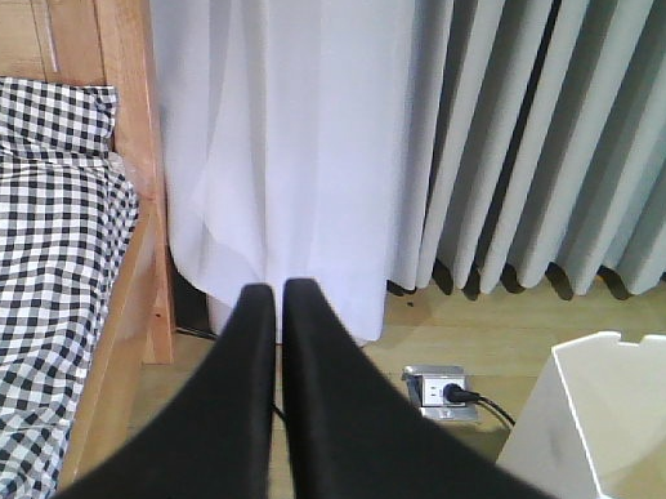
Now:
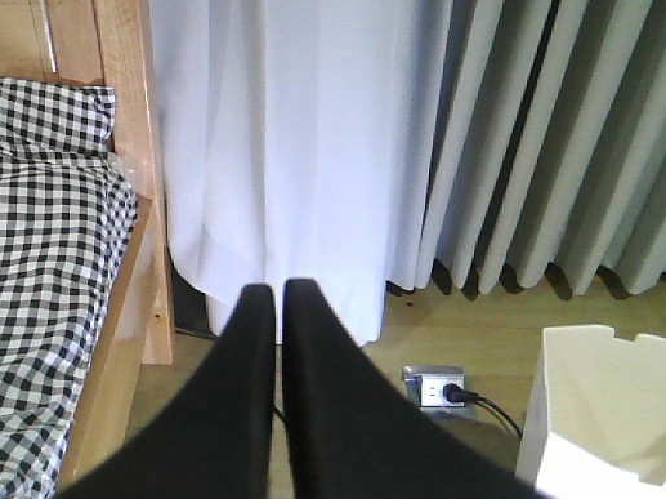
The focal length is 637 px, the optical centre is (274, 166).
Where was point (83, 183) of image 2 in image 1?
[84, 183]
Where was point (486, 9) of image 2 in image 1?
[487, 9]
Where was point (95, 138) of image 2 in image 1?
[97, 138]
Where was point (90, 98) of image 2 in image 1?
[91, 98]
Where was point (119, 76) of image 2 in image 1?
[120, 76]
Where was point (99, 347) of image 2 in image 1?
[100, 347]
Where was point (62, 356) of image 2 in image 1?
[63, 356]
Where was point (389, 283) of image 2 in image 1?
[390, 282]
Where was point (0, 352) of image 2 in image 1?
[1, 352]
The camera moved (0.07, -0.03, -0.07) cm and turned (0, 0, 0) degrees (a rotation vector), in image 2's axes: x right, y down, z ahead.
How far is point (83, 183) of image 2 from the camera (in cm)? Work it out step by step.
In image 1: (84, 183)
Lens distortion: small
Corrected for the turn = (84, 183) rotated by (0, 0, 0) degrees = (84, 183)
Disparity in x = 84 - 83 = 1 px, too small to triangulate
Depth: about 83.8 cm
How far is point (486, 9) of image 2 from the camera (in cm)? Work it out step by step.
In image 1: (487, 9)
Lens distortion: small
Corrected for the turn = (487, 9) rotated by (0, 0, 0) degrees = (487, 9)
Disparity in x = 487 - 486 = 1 px, too small to triangulate
Depth: about 110.4 cm
